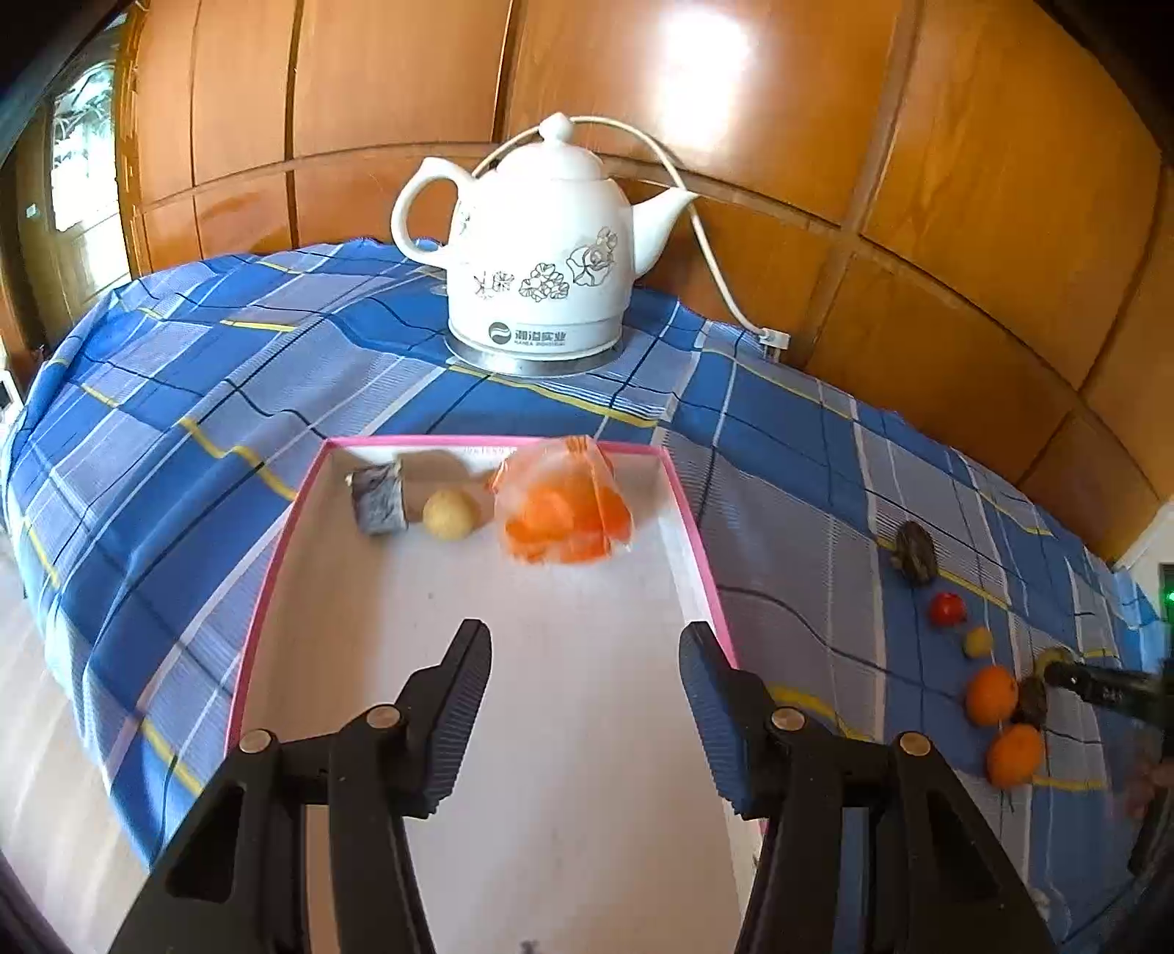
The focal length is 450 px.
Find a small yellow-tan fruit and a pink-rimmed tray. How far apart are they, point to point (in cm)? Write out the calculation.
Small yellow-tan fruit: pixel (450, 514), depth ≈ 20.4 cm
Pink-rimmed tray: pixel (585, 829), depth ≈ 13.6 cm
Gap across the image ≈ 13.1 cm
Depth gap = 20.4 - 13.6 = 6.8 cm
Distance = √(gap across the image² + depth gap²) = √(13.1² + 6.8²) = 14.8 cm
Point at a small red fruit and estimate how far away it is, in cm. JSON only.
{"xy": [947, 610], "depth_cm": 22.1}
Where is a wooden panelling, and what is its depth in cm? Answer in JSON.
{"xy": [910, 352], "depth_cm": 37.9}
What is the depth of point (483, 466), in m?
0.235
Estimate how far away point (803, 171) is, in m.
0.303
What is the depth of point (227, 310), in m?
0.379
